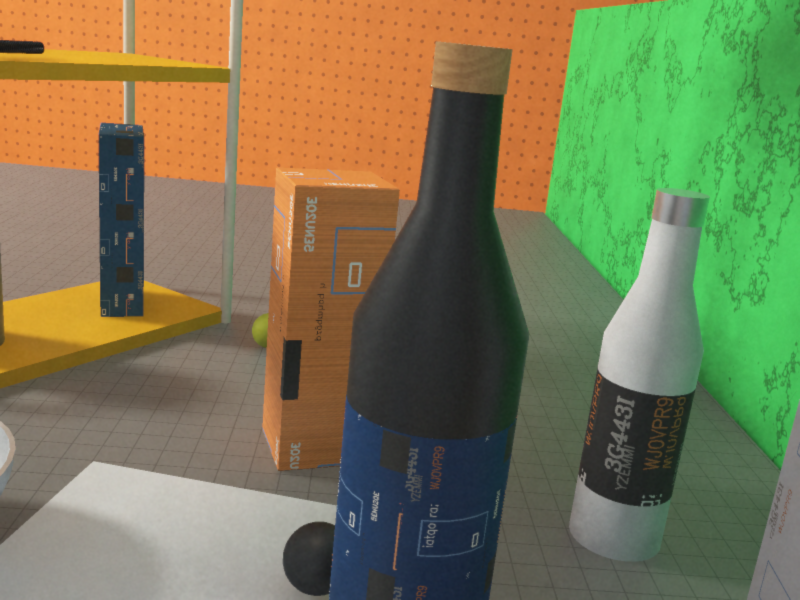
<question>Could you estimate how far the bottle at x=643, y=392 is from the camera, in cm? Return JSON.</question>
<answer>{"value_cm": 49.7}</answer>
<question>What's the distance to the box at x=121, y=219 from the camera position, in cm? Return JSON.</question>
<answer>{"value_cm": 79.2}</answer>
<question>Say which is more distant from the camera: point x=37, y=322 or point x=376, y=543. Return JSON.</question>
<answer>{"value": "point x=37, y=322"}</answer>
